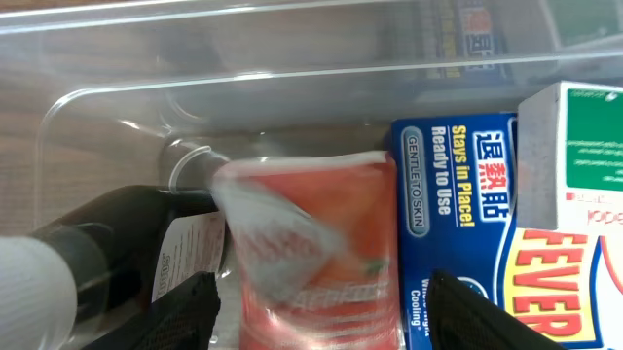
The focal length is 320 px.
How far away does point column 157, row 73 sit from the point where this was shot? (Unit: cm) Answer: Approx. 9.3 centimeters
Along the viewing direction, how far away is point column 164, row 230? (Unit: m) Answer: Approx. 0.102 meters
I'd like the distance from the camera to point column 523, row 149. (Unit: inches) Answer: Approx. 4.7 inches
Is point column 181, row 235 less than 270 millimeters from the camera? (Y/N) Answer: Y
